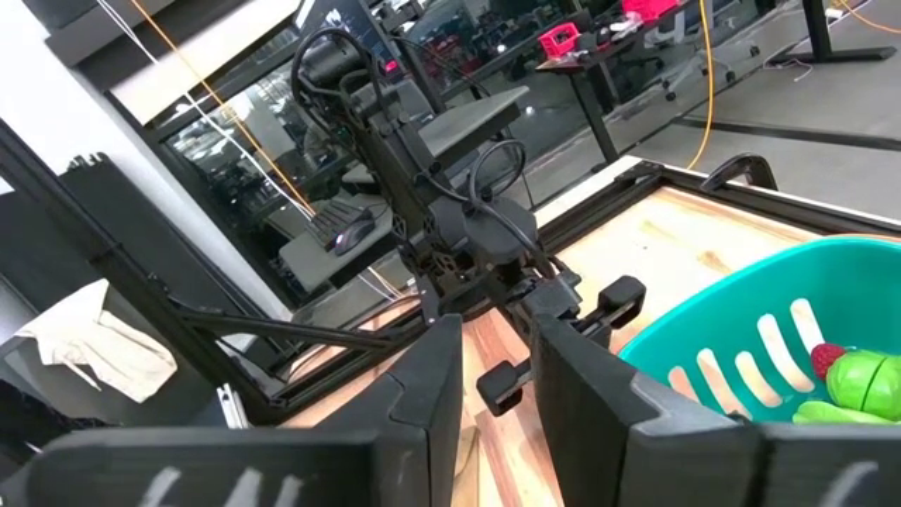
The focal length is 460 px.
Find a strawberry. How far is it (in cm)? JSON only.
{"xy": [827, 352], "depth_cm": 33.2}
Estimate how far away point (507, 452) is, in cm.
44.5
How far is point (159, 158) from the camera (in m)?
3.099
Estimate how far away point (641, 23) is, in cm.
213.5
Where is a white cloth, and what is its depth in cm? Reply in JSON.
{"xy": [82, 337], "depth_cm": 153.3}
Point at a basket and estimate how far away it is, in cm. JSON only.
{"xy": [727, 347], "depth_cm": 34.8}
